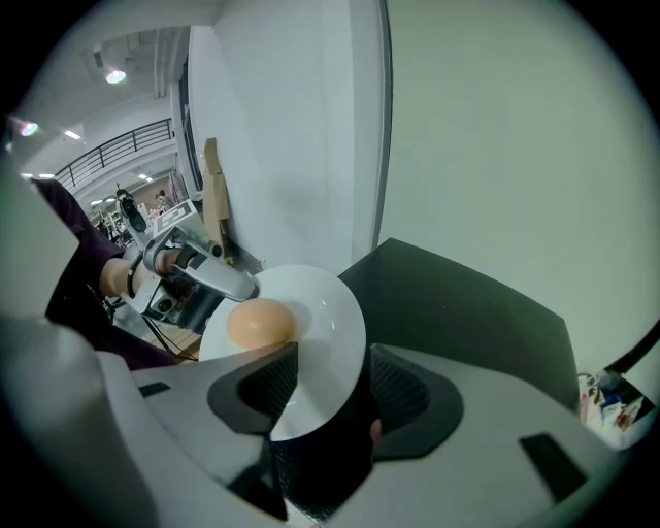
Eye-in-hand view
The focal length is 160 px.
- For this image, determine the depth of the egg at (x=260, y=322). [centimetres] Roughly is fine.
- 9 cm
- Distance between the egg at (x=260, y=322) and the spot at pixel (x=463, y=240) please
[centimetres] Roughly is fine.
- 61 cm
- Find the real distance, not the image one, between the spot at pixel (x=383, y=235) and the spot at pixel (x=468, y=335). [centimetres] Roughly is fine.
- 55 cm
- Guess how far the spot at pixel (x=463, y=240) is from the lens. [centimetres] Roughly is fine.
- 43 cm
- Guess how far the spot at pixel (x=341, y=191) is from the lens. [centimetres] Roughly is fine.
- 46 cm
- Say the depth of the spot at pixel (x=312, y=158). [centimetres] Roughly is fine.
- 49 cm
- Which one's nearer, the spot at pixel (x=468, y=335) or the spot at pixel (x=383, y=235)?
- The spot at pixel (x=468, y=335)
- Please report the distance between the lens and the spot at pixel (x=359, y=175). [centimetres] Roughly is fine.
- 43 cm
